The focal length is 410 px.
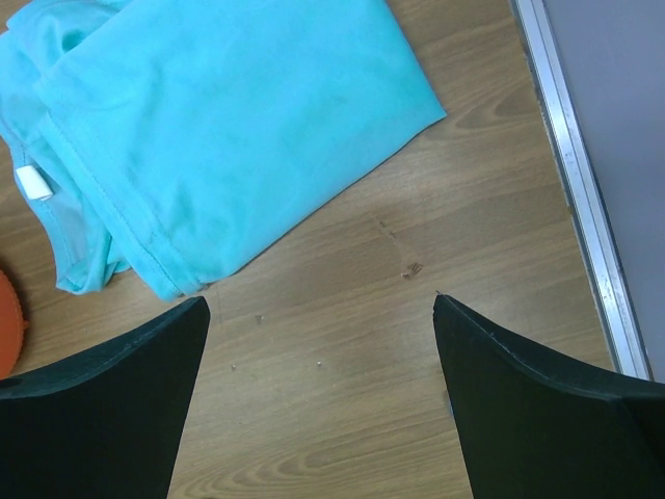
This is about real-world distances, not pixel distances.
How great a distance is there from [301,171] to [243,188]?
45 millimetres

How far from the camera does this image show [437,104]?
0.28 metres

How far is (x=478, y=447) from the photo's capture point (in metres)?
0.10

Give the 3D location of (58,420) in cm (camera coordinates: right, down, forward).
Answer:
(-4.7, 2.9, 6.9)

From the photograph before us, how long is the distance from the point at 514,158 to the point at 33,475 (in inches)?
11.92

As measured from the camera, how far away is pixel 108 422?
0.08 m

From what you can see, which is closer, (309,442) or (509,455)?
(509,455)

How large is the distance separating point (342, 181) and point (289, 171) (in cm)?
3.8

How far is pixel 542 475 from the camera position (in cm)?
7.3

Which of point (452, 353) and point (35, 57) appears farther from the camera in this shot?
point (35, 57)

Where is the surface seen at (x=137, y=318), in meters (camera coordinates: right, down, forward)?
(-0.165, 0.056, 0.338)

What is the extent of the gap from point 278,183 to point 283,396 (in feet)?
0.56

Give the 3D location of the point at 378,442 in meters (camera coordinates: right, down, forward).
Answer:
(0.035, 0.152, 0.324)

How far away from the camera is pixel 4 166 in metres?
0.34

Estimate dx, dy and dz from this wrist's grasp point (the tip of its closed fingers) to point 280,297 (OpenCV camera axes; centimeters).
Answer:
(-3.7, 1.7, 17.2)

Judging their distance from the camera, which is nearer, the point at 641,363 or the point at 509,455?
the point at 509,455

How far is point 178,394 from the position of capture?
4.74 inches

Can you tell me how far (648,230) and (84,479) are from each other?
0.34m

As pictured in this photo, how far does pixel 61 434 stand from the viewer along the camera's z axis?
0.229ft

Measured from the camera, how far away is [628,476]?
0.06 metres

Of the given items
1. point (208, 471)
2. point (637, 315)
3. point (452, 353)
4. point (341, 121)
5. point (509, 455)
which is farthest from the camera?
point (208, 471)

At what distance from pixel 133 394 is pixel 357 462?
0.915 feet

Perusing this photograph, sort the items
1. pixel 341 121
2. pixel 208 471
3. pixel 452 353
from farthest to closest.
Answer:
pixel 208 471 → pixel 341 121 → pixel 452 353

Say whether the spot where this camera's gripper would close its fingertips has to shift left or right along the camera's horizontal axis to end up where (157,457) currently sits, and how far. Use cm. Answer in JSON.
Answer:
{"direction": "left", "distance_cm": 4.1}

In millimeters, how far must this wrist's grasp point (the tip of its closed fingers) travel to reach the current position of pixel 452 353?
50

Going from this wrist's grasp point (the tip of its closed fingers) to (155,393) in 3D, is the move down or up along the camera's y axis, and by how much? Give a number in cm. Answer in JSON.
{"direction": "down", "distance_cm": 1.7}

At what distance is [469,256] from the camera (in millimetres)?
300
